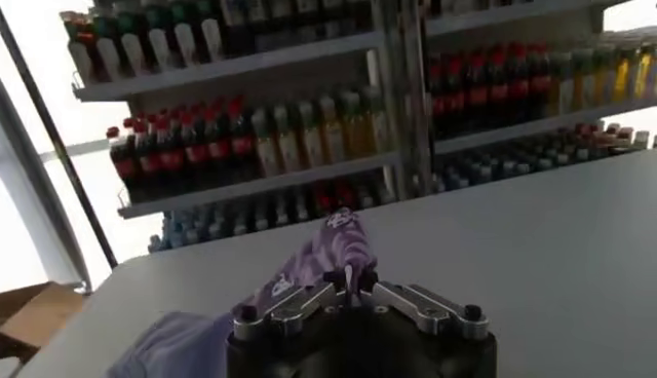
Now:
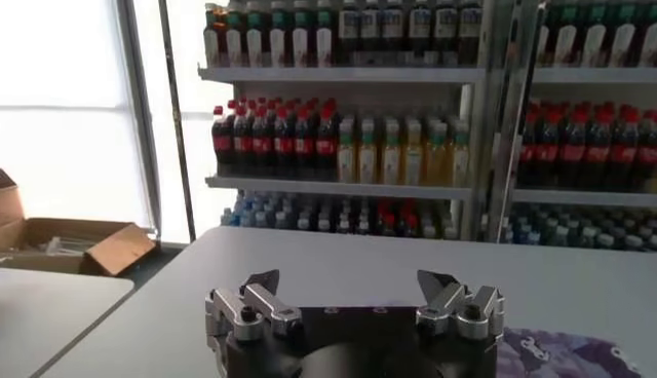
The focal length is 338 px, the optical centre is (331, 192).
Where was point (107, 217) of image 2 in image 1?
[15, 284]
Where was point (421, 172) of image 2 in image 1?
[345, 146]
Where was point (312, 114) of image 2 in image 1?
[220, 114]
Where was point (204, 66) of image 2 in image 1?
[81, 85]
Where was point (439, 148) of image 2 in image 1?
[357, 119]
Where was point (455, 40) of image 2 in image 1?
[345, 7]
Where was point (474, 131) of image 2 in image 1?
[388, 94]
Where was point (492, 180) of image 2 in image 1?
[414, 139]
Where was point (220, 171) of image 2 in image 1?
[133, 198]
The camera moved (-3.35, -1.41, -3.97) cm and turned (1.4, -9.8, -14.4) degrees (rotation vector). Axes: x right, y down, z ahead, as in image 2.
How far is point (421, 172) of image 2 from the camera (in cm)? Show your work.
Same point in image 1: (345, 146)
Lens distortion: small
With the camera's turn undone = (345, 146) rotated by (-1.4, 9.8, 14.4) degrees = (414, 166)
Shift in x = 414 − 421 = -7 px, too small to triangulate
Estimated depth ≈ 110.5 cm
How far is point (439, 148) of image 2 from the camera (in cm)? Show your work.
Same point in image 1: (357, 119)
Lens distortion: small
With the camera's turn undone = (357, 119) rotated by (-1.4, 9.8, 14.4) degrees = (433, 142)
Shift in x = 433 − 439 = -6 px, too small to triangulate
Estimated depth ≈ 106.5 cm
